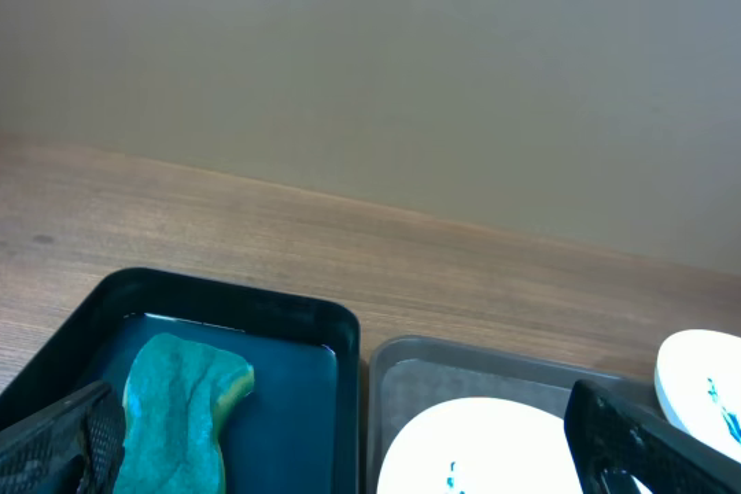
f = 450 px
### Which gripper side, right or left, should face away from the green-yellow sponge seen at [190, 379] for a sideways push, as the camera sees it?
Right

### To come at the green-yellow sponge seen at [190, 379] from its side facing away from the gripper, should you approach it from its right or left, in the camera's view?
Left

